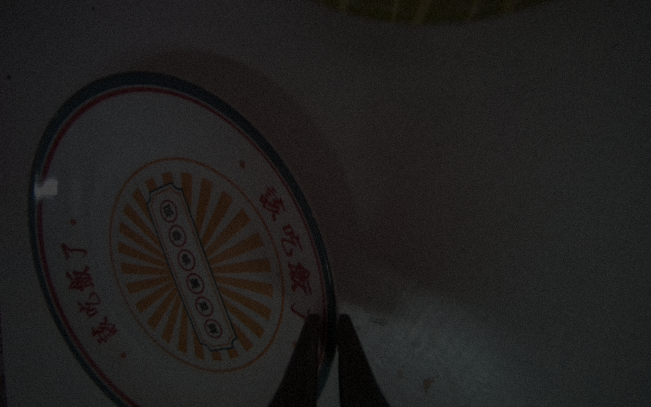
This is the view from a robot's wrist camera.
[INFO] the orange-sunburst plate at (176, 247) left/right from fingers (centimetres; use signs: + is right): -7.9
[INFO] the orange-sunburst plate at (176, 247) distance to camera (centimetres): 12.0
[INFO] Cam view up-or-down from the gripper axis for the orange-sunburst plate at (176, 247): up
